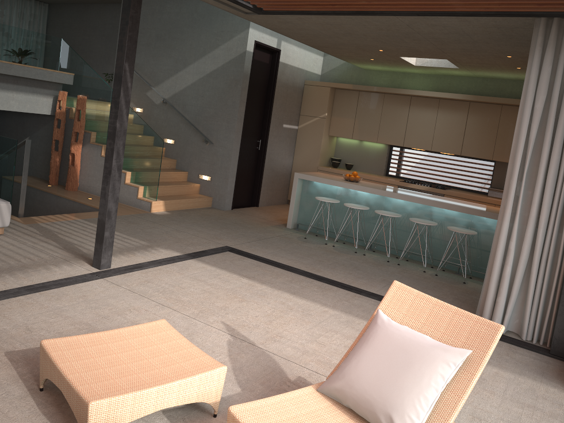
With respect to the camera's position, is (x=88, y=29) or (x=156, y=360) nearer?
(x=156, y=360)

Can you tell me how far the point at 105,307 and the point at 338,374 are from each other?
221 cm

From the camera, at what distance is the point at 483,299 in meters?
5.07

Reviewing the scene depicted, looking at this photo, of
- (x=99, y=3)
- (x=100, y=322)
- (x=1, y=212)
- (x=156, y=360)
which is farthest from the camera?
(x=99, y=3)

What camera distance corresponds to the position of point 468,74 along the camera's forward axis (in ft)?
28.7

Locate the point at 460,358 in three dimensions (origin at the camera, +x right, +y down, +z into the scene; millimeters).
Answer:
(864, 711, 2537)

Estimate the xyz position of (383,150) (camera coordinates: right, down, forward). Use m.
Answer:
(2.00, -1.20, 10.00)

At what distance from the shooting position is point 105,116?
8386 mm

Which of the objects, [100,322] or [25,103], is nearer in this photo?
[100,322]

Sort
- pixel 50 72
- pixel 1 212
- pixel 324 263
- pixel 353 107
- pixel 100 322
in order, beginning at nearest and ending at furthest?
pixel 100 322 → pixel 1 212 → pixel 324 263 → pixel 50 72 → pixel 353 107

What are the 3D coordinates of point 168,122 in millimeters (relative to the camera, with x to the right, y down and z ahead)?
(-2129, -1669, 9432)

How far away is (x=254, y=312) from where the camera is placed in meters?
4.52

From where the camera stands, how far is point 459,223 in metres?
6.91

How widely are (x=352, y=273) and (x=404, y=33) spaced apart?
9.85 ft

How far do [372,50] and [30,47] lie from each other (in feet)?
18.2

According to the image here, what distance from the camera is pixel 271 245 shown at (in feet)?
22.5

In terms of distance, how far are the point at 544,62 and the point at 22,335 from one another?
4.77 metres

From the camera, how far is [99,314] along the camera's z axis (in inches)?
157

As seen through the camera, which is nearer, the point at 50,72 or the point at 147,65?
the point at 50,72

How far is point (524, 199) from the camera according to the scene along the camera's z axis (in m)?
4.78

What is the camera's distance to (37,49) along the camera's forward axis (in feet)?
26.9

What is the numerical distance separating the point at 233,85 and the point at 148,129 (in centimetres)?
169

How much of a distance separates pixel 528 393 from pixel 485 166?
609cm
